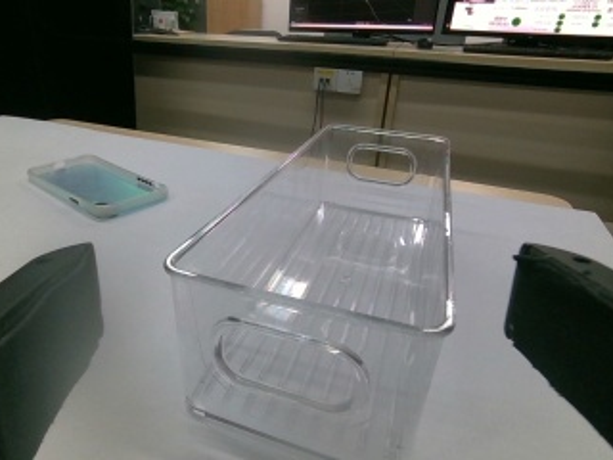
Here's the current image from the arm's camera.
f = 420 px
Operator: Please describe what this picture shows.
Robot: A transparent plastic container stands on a white table between two dark gripper fingers, with a translucent phone case to the left and computer monitors on a desk in the background.
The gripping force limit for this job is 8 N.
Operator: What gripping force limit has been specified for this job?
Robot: The specified gripping force limit is 8 N.
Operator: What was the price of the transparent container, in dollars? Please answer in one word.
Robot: Unknown
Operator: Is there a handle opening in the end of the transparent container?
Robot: Yes, the transparent container has a handle opening in its end.
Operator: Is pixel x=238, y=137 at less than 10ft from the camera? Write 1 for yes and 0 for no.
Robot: 1
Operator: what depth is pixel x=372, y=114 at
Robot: 5.0ft
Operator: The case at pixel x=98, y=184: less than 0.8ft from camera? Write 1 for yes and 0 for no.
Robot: 0
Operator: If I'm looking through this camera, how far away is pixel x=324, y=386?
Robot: 0.5ft
